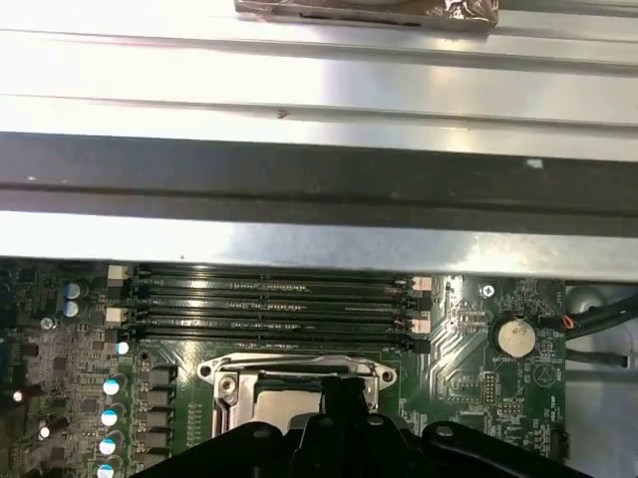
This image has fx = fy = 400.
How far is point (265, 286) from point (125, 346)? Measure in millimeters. 75 mm
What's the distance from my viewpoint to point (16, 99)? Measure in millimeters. 233 mm
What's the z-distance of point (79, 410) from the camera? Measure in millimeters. 199 mm
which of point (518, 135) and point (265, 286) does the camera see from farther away point (518, 135)
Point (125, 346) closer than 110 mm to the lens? nope
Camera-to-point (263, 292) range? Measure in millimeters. 204 mm
